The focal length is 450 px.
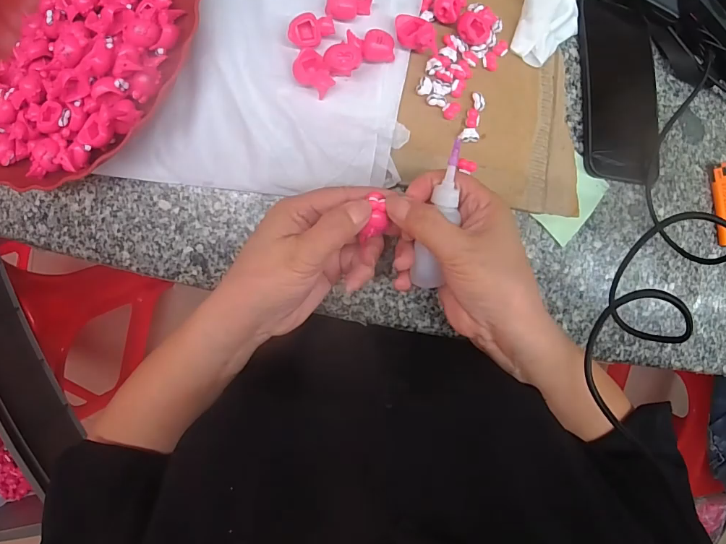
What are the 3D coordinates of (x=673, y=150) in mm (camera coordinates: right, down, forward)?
(288, -110, 325)

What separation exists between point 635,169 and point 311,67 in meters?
0.276

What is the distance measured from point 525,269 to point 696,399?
81.5 centimetres

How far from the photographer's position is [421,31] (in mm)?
268

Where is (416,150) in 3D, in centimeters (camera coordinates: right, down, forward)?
(3.9, -8.7, 30.8)

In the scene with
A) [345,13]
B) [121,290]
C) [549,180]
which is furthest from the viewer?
[121,290]

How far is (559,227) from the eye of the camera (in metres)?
0.327

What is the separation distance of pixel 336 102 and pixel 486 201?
124 mm

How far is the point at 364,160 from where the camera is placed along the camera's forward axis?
0.974 ft

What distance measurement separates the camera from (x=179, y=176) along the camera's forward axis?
0.309 meters

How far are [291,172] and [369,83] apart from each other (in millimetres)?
84

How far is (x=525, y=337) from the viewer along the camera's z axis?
0.251m

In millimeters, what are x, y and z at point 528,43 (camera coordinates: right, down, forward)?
(130, -177, 295)

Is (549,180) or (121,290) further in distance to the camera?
(121,290)

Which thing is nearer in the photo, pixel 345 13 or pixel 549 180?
pixel 345 13

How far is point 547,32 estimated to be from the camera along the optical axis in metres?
0.289

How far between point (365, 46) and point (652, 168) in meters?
0.258

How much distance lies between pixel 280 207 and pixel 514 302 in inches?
5.92

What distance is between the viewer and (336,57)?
0.263 m

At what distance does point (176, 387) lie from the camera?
277 millimetres

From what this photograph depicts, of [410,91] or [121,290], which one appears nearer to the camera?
[410,91]

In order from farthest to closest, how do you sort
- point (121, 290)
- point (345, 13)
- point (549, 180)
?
point (121, 290), point (549, 180), point (345, 13)

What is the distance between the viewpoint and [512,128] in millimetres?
311
